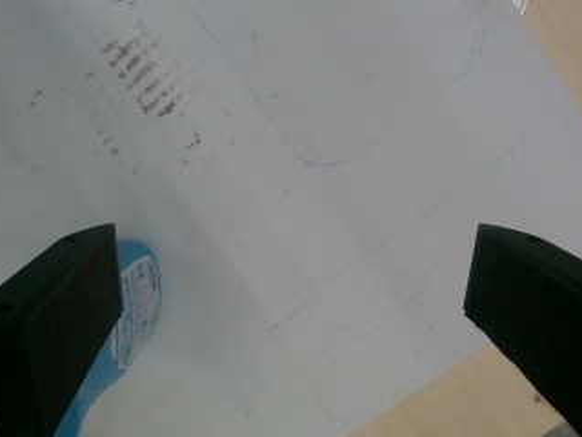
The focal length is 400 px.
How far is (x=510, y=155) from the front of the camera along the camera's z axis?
1.100 ft

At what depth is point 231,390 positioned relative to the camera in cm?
33.8

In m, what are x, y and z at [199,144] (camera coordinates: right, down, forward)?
(-0.075, -0.060, 0.314)

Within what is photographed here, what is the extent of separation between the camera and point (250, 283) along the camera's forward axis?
0.330m

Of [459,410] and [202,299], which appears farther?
[459,410]

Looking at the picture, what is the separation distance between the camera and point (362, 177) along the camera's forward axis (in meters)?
0.328

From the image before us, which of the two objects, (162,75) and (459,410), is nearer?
(162,75)

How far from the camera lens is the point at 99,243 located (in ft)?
0.267

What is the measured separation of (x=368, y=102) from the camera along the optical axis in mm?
322

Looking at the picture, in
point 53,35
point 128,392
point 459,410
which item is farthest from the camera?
point 459,410

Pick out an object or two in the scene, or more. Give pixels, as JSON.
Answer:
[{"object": "bottle", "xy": [130, 315]}]

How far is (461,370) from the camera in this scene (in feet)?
1.173

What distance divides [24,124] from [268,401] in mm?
309

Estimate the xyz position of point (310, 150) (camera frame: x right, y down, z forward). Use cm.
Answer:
(1.4, -5.5, 32.2)

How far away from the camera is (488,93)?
32.9 cm

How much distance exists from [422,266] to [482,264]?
0.253 meters

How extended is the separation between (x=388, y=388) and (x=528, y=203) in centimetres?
19.4
